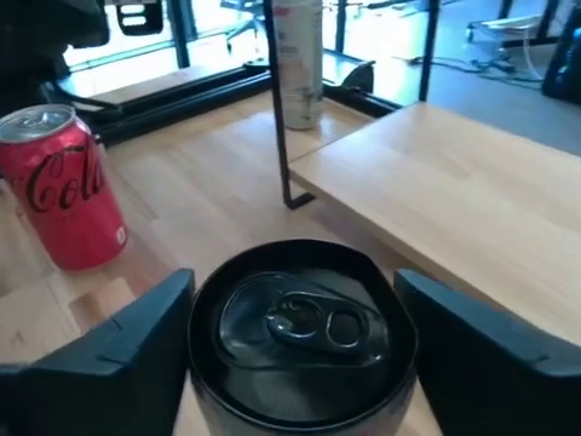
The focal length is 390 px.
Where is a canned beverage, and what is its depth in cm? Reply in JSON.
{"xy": [46, 147], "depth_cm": 25.8}
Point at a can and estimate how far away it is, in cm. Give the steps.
Location: (301, 332)
Endpoints: (188, 337), (415, 337)
Apparent span = 415 - 188 = 227 px
Physical span ~ 5.3 cm
Depth = focal length * physical span / apparent span = 390 * 5.3 / 227 = 9.1 cm
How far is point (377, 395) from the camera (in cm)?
8.2
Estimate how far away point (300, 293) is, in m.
0.098
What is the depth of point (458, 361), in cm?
7.7
